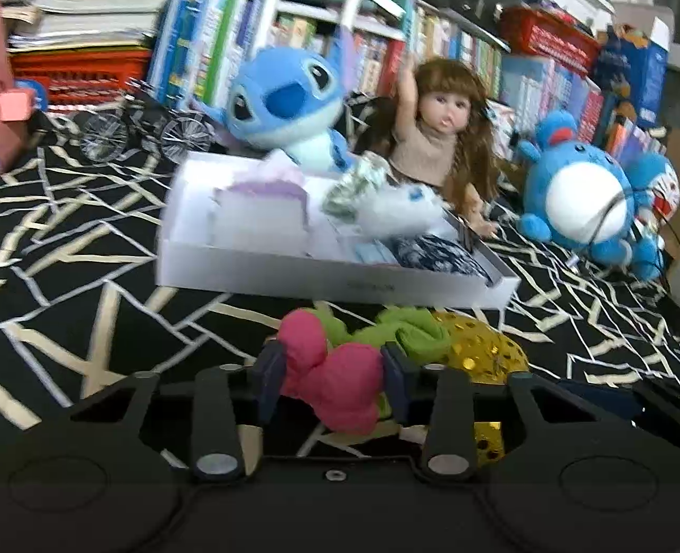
How far does the white tray at (327, 278) lie from the point of view of this shot? Tell me briefly.
Looks like 0.277 metres.

How far does the blue round plush at (580, 196) lie from the point of view of this shot? Tell me briefly.
Looks like 0.527 metres.

How far does the spot at pixel (34, 452) lie from the point of view of this shot? Tell me briefly.
Looks like 0.050 metres.

How far does the doll at (437, 132) lie from the point of view of this shot? Tell me briefly.
Looks like 0.508 metres.

How far does the toy bicycle at (142, 128) lie from the point of view of this shot? Tell me briefly.
Looks like 0.434 metres.

How far does the blue Stitch plush at (284, 100) lie from the point of view of this shot? Tell me briefly.
Looks like 0.409 metres.

Estimate the camera's range to the spot at pixel (331, 148). Tell me briefly.
That's 0.476 metres.

